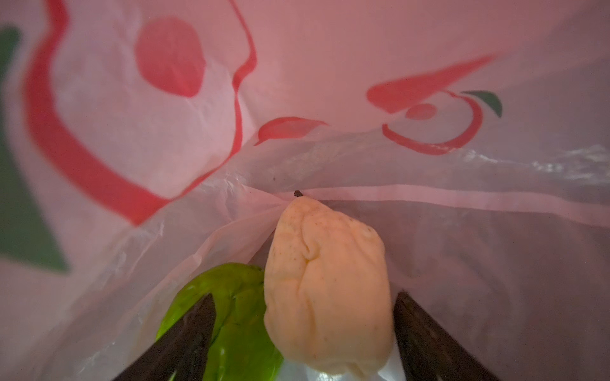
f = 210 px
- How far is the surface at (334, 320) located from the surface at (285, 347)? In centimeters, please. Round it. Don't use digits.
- two centimetres
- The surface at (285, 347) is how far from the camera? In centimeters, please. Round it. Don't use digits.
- eight centimetres
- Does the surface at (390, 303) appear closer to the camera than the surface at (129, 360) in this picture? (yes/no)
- yes
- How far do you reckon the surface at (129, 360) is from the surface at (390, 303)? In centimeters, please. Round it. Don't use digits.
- twenty-seven centimetres
